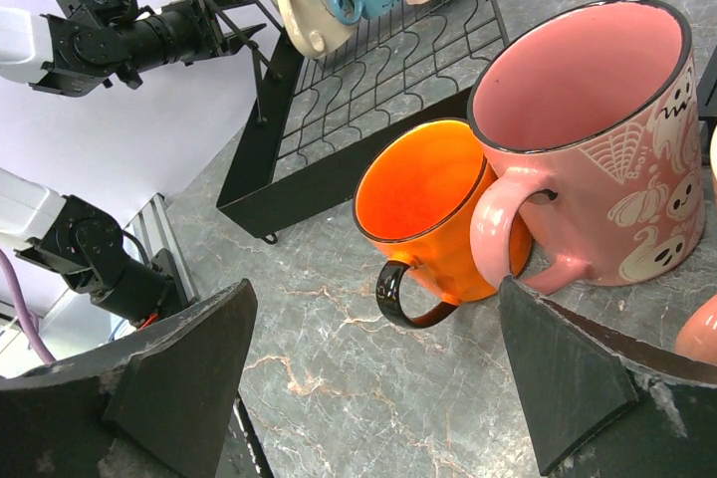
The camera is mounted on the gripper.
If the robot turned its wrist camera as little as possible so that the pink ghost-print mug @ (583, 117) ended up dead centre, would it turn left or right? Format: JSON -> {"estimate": "right"}
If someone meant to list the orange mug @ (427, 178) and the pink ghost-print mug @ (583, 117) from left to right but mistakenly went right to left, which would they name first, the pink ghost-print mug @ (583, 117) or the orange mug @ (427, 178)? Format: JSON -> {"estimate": "the pink ghost-print mug"}
